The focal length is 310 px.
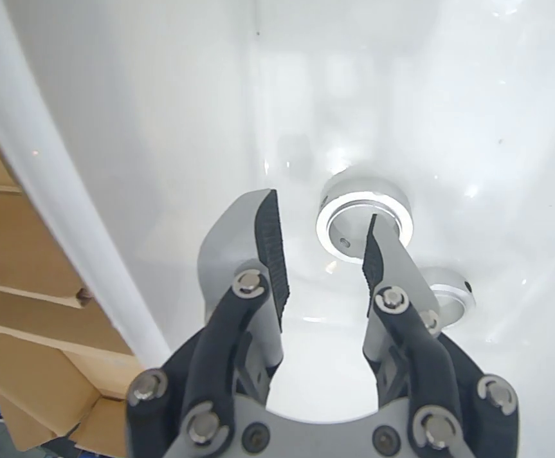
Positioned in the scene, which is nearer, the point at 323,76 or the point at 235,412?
the point at 235,412

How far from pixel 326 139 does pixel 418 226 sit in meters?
0.070

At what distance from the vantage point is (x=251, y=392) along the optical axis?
0.078 m

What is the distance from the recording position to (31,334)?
19.0 cm

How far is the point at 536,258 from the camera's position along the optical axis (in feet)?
0.507

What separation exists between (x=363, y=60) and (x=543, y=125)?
0.082 meters

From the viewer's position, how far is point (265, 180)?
0.163m

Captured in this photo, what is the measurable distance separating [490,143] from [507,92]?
22 millimetres

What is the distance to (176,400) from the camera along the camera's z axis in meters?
0.073

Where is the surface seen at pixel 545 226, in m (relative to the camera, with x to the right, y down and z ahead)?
(0.140, -0.001, 0.141)

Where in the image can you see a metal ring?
[363, 188]

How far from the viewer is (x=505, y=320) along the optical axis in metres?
0.190

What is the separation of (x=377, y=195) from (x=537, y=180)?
0.253 feet

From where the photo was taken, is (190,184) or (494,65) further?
(190,184)

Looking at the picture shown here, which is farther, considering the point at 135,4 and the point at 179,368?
the point at 135,4

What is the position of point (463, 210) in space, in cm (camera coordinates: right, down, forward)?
(9.6, -0.9, 14.7)

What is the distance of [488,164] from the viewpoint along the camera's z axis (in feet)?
0.424

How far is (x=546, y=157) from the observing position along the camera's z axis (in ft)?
0.393
